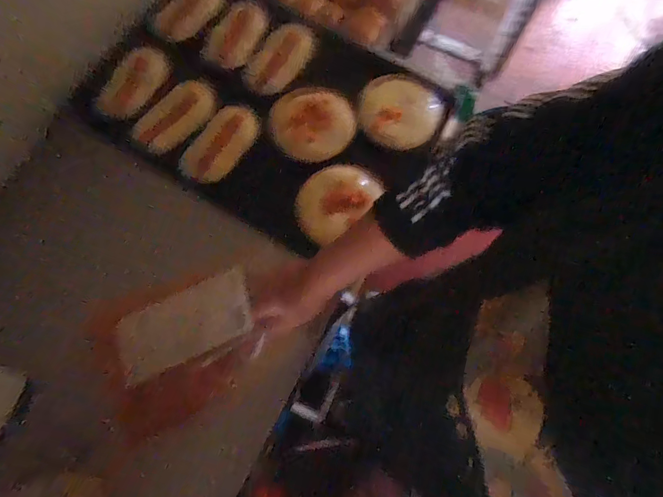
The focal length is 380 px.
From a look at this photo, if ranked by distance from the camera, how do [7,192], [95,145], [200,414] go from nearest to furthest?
[200,414], [7,192], [95,145]

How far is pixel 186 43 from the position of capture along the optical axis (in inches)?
27.77

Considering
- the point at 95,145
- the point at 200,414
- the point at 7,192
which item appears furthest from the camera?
the point at 95,145

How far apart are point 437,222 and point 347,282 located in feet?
0.482

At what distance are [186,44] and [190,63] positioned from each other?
38mm

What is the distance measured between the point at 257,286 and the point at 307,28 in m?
0.480

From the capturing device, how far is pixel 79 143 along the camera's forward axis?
62.9 cm

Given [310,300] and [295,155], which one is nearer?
[310,300]

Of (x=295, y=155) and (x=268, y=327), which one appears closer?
(x=268, y=327)

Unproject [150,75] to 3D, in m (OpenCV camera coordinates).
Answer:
(-0.323, -0.310, 0.672)

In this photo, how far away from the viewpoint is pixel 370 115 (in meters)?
0.687

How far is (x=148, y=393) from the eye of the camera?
487mm

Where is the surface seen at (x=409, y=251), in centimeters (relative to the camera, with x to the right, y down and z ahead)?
(9.6, 0.3, 46.2)

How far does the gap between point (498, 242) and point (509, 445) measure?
0.753 feet

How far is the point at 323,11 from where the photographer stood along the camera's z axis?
3.352 feet

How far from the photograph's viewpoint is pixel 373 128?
2.276 feet

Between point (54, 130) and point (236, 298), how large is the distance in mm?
421

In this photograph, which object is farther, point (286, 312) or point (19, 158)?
point (19, 158)

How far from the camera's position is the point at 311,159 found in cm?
65.8

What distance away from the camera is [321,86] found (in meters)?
0.707

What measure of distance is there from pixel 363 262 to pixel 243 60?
18.52 inches

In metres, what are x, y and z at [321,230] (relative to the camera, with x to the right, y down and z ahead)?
(-0.016, -0.030, 0.623)

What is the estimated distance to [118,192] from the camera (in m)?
0.653
